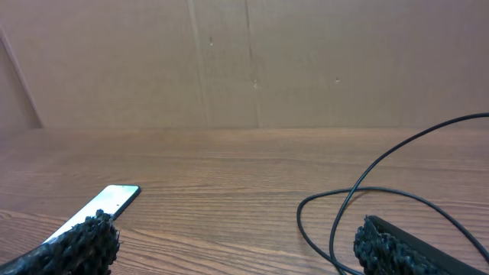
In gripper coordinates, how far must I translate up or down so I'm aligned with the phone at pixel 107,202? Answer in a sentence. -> Shift 20.9 centimetres down.
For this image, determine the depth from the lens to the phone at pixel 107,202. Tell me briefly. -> Maybe 42.5 centimetres.
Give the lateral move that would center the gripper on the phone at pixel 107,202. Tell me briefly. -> 23.5 centimetres to the left.
